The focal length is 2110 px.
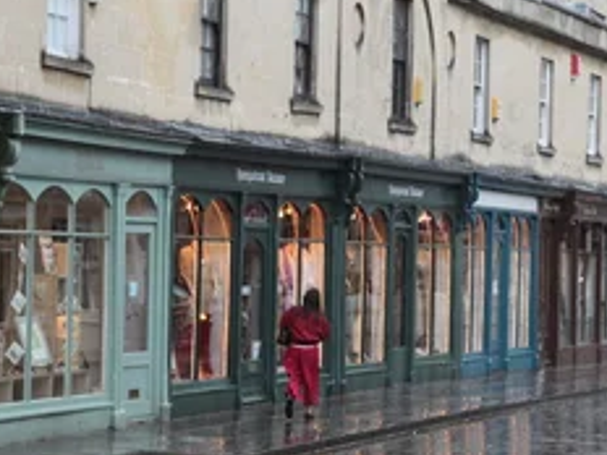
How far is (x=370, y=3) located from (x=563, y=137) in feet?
39.7

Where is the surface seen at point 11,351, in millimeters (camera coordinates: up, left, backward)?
(-1377, 3230, -23463)

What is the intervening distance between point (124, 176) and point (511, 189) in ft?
54.4

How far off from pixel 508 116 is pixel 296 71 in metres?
10.5

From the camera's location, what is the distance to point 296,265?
31.7 metres

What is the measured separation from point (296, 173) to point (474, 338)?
9703 mm

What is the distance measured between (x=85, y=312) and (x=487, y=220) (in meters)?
16.3

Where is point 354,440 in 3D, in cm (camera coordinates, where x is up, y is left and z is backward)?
(-261, -62, -2583)

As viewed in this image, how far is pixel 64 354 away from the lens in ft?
80.7

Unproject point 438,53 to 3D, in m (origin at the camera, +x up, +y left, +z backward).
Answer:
(3.06, -2.37, -37.14)

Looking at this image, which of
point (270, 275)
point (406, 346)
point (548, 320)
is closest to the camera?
point (270, 275)

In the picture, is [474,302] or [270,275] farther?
[474,302]

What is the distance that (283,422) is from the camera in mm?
27251

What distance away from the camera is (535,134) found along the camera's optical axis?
43160mm

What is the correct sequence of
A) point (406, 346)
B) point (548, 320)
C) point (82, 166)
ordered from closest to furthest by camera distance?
point (82, 166)
point (406, 346)
point (548, 320)

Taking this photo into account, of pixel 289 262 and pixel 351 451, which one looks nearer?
pixel 351 451

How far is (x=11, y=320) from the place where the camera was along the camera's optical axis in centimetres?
2340

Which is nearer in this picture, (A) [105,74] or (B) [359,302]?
(A) [105,74]

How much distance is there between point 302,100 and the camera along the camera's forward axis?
31.6 meters

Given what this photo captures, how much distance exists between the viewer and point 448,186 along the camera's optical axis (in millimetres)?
37767

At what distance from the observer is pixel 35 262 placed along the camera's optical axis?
23.8m

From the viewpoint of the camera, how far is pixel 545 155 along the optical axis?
144 feet

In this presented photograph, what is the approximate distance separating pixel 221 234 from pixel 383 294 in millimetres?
6808
